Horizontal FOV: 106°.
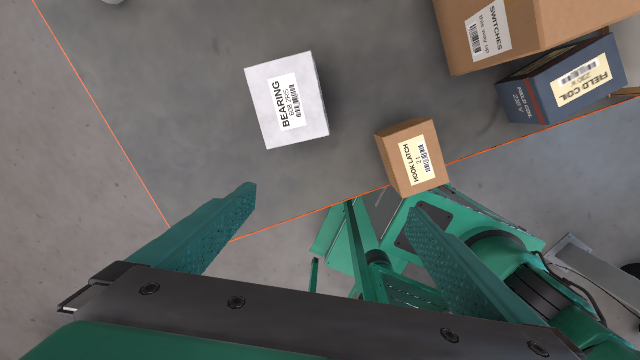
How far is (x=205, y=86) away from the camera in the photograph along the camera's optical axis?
1.517 ft

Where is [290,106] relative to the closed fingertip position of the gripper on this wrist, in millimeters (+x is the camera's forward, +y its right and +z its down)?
(152, -53, -132)

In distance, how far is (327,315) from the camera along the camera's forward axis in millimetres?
66

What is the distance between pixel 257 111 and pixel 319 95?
0.313 ft

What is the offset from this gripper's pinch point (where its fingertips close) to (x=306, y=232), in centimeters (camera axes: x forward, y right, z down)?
(132.6, -9.5, 30.8)

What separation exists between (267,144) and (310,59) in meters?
0.137

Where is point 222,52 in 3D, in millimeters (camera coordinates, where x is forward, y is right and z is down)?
(445, -179, -233)

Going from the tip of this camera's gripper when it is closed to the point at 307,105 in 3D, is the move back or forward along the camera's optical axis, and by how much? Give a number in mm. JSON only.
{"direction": "forward", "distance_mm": 151}

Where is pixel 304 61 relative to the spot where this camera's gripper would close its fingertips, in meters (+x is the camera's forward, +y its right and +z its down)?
(0.135, -0.031, -0.190)

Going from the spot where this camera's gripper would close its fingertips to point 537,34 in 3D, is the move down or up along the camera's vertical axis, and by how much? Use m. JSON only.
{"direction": "up", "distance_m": 0.171}

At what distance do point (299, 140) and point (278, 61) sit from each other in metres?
0.114

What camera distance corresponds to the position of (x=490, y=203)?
4.684ft

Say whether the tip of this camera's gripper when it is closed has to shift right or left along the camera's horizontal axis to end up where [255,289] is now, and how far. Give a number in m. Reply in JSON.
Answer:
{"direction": "left", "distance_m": 0.028}

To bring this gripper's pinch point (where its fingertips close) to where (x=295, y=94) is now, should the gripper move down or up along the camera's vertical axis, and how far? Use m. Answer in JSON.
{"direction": "up", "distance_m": 0.148}

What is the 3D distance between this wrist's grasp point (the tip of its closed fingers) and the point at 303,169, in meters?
0.297

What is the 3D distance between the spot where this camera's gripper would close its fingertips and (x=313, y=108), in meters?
0.200

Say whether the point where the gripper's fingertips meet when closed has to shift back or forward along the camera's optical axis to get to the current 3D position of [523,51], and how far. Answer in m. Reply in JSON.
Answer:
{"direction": "forward", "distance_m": 0.063}

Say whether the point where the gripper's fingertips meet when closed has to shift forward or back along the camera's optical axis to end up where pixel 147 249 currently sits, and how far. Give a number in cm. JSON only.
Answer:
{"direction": "back", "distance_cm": 10.8}

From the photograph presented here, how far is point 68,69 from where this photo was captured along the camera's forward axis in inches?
52.50

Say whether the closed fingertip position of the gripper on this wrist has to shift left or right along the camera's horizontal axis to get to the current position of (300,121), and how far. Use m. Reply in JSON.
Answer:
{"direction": "left", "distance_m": 0.039}
